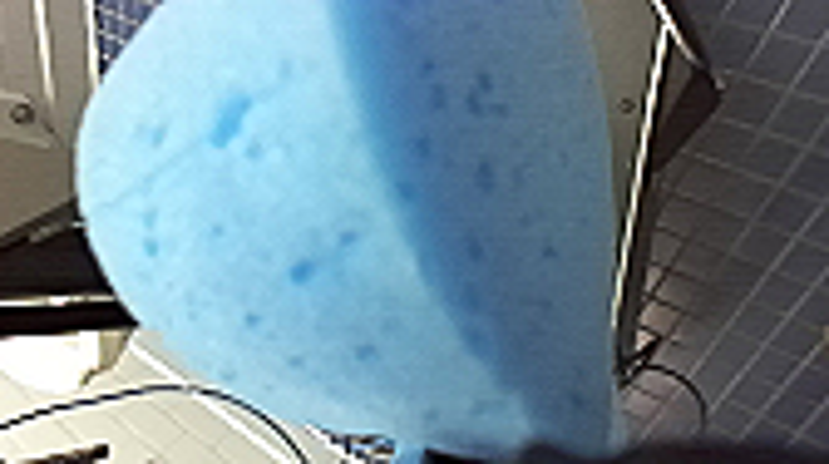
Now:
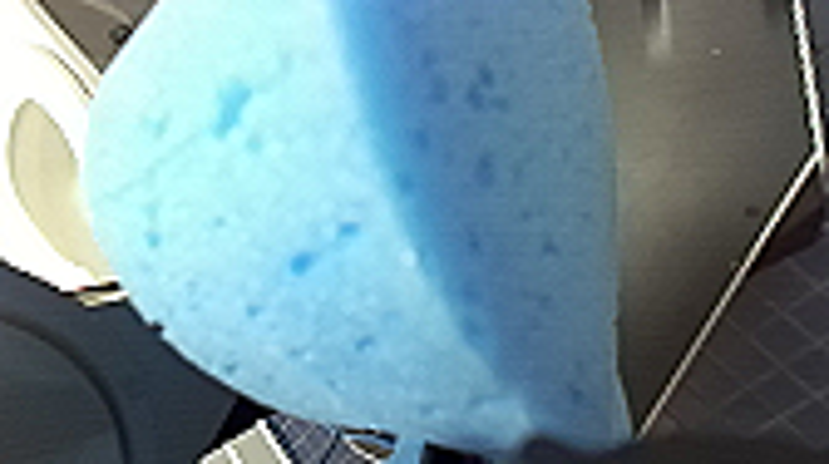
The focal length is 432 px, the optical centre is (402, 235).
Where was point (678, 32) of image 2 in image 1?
out of view
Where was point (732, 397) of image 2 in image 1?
[726, 265]
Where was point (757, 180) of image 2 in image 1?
[621, 63]
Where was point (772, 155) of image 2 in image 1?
[626, 32]
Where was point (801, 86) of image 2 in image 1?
out of view
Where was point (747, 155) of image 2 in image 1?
[603, 41]
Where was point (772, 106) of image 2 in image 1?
out of view
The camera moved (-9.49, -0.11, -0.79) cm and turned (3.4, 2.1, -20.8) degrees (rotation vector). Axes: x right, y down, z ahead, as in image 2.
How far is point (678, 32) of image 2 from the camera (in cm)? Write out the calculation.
Same point in image 1: out of view, so can't triangulate
Estimated depth ≈ 34.8 cm
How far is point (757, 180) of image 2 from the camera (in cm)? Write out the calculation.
Same point in image 1: (621, 63)
Lens distortion: small
With the camera's turn undone = (621, 63) rotated by (-3.4, -2.1, 20.8) degrees = (639, 177)
Disparity in x = 639 − 757 = -118 px
Pixels from centre = 639 − 402 = 237 px
Depth = (focal length × move right − pixels from centre × move ahead) ÷ disparity = (432 × (-9.49) − 237 × (-0.79)) ÷ (-118) = (-4099.68 − (-187.23)) ÷ (-118) = -3912.45 ÷ (-118) = 33.2 cm
